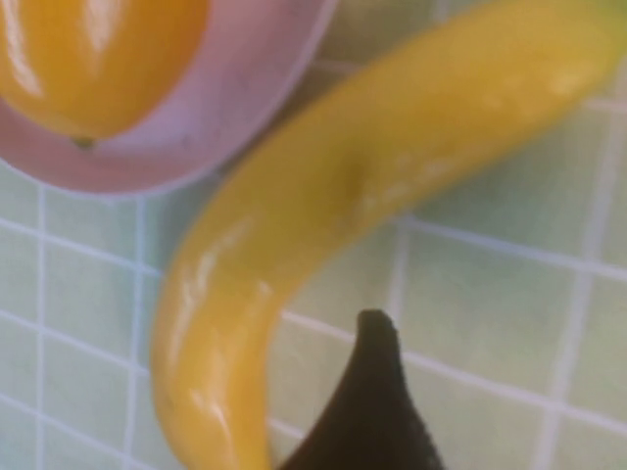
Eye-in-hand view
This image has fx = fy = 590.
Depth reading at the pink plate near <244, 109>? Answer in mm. approximately 198 mm
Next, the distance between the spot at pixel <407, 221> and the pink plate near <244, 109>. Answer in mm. approximately 66 mm
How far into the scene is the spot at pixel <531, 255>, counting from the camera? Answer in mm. approximately 167 mm
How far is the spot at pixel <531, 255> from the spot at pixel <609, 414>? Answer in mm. approximately 48 mm
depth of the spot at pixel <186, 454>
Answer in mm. approximately 195 mm
